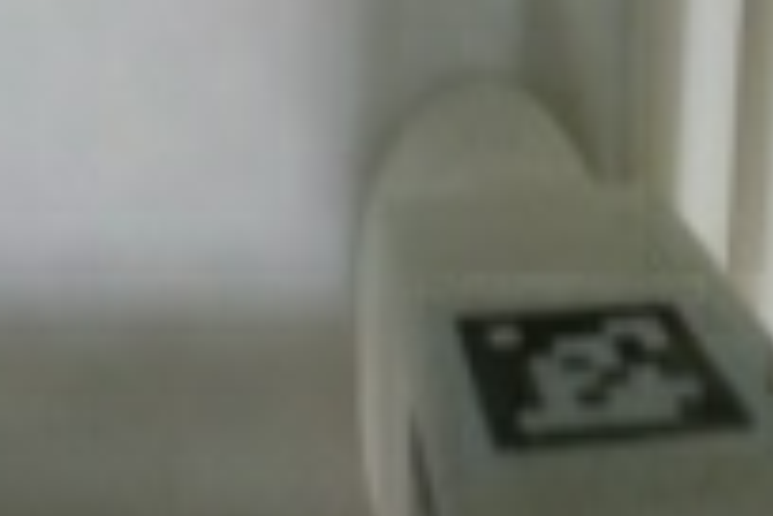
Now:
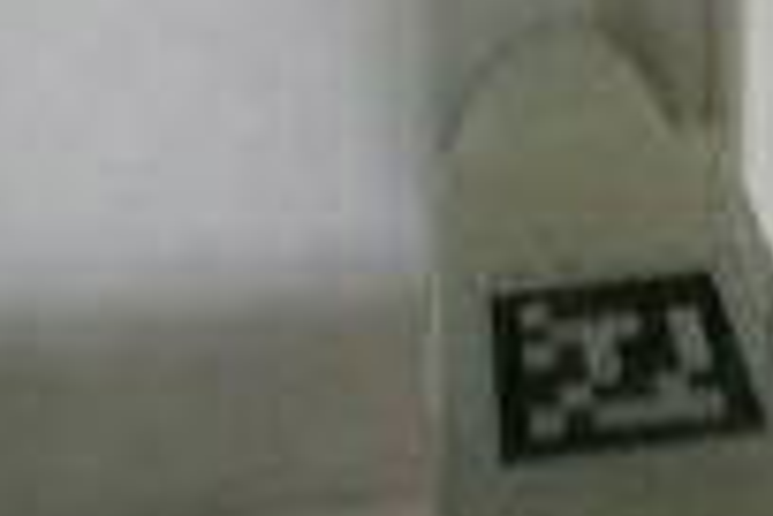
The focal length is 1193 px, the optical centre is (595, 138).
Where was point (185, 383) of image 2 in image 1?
[73, 376]
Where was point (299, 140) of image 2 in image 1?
[216, 141]
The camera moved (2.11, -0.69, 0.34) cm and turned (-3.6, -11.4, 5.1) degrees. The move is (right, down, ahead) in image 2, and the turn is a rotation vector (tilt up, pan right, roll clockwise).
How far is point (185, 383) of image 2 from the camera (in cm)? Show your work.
Match in image 1: (73, 376)
Lens distortion: small, but non-square pixels can throw off triangulation
Depth: about 16.0 cm
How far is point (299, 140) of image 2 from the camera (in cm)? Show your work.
Match in image 1: (216, 141)
Lens distortion: small
With the camera's turn undone = (216, 141) rotated by (3.6, 11.4, -5.1) degrees = (463, 89)
Shift in x = 463 - 299 = 164 px
Pixels from centre = 463 - 595 = -132 px
Depth = (focal length * move right - pixels from centre * move ahead) / shift = (1193 * 2.11 - (-132) * 0.34) / 164 = (2517.23 - (-44.88)) / 164 = 2562.11 / 164 = 15.6 cm
